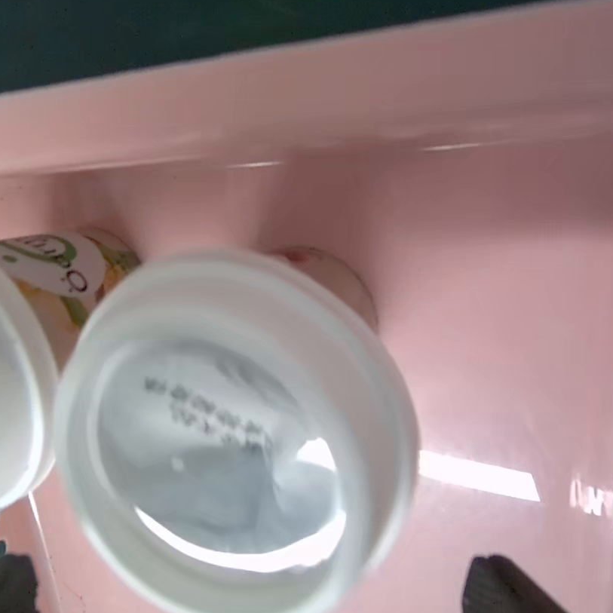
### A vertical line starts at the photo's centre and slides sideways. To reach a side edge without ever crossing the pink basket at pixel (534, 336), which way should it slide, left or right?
Left

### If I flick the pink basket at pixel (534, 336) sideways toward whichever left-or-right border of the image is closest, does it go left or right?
Right

